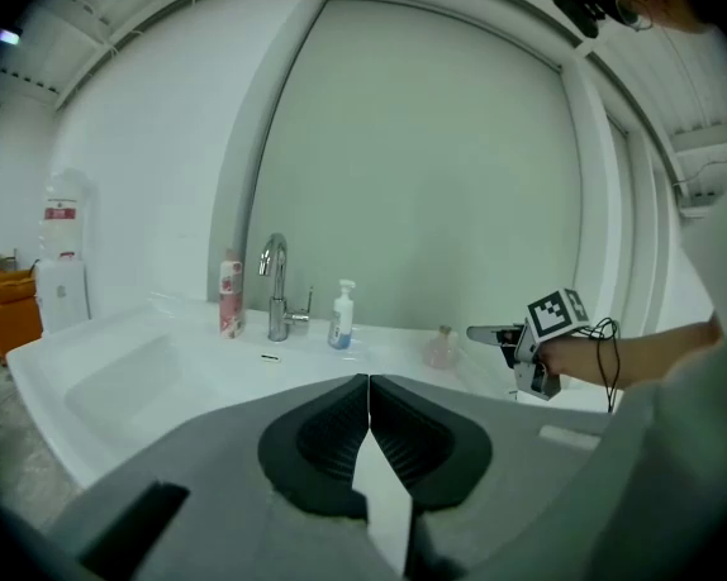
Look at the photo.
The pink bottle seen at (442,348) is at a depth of 467 mm.
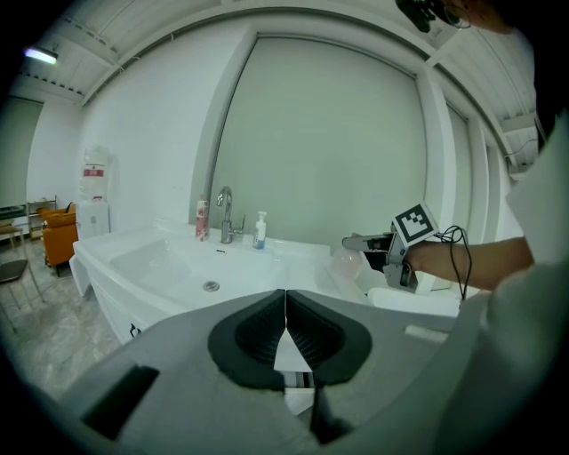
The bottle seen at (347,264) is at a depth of 299 mm.
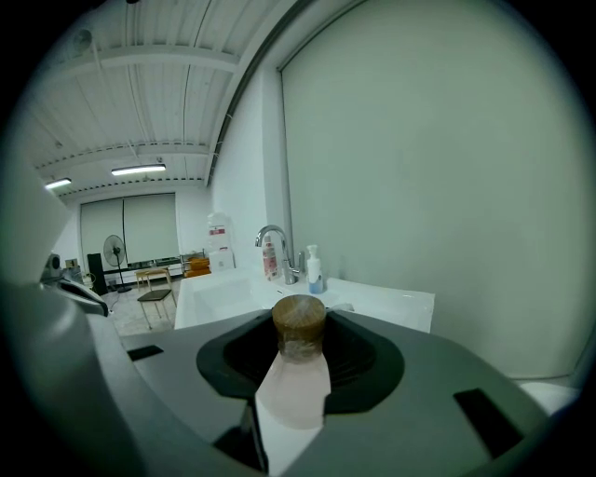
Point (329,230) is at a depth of 683 mm.
